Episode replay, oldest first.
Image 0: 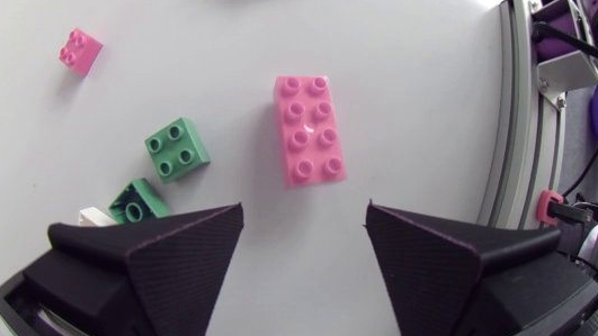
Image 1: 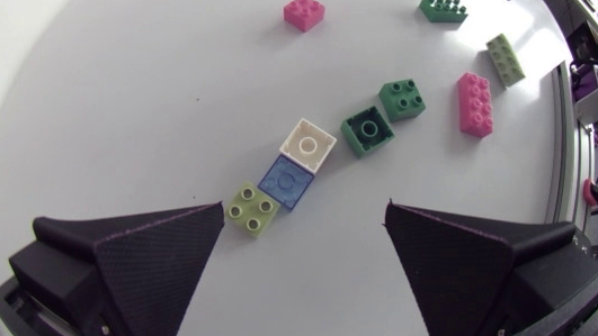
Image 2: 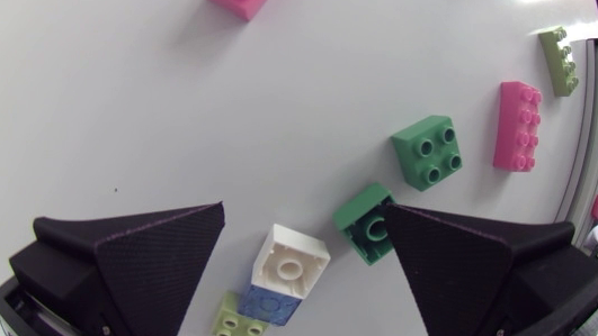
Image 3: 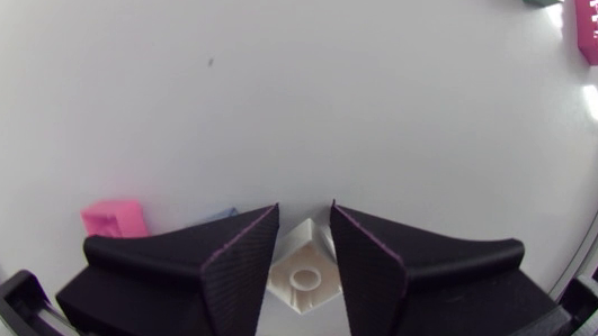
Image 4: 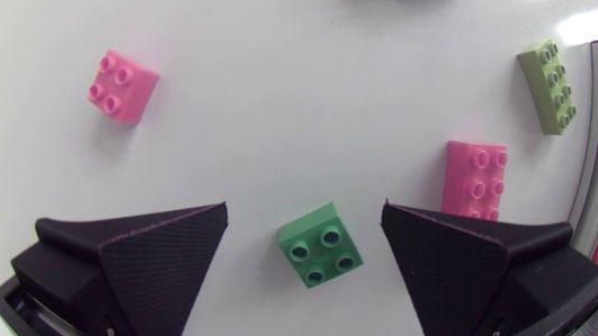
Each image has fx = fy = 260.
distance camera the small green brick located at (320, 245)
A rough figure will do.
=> 115 millimeters
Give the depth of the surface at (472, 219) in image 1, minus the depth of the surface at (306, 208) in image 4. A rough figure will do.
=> -68 millimeters
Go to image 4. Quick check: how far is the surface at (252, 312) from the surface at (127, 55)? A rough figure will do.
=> 178 millimeters
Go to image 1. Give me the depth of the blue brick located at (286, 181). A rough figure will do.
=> 187 millimeters
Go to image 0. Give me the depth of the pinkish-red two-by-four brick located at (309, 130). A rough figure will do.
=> 145 millimeters
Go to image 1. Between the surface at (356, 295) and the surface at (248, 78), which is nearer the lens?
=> the surface at (356, 295)
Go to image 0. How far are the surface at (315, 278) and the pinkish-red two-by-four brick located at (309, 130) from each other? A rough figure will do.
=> 107 millimeters
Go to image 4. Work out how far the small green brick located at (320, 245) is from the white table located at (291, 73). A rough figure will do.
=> 83 millimeters
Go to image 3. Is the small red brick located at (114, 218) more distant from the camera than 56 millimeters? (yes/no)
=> yes
